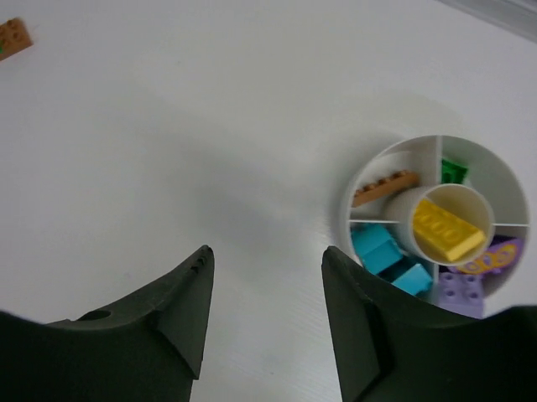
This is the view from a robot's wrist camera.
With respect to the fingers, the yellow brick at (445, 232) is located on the right.
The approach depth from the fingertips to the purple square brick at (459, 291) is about 4 cm.
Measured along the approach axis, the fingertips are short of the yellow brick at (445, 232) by 7 cm.
